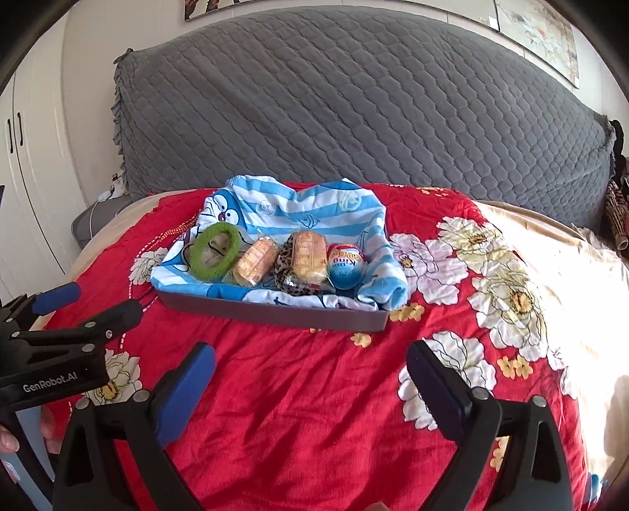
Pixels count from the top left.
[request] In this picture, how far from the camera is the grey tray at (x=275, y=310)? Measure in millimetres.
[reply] 255 mm
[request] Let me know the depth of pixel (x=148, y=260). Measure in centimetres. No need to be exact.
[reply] 36 cm
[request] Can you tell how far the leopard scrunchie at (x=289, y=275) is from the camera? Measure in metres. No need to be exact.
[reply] 0.26 m
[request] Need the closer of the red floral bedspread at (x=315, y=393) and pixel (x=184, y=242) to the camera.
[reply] the red floral bedspread at (x=315, y=393)
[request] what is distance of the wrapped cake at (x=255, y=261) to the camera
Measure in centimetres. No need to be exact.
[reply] 31 cm
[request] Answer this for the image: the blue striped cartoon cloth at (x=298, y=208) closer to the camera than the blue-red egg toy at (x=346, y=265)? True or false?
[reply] false
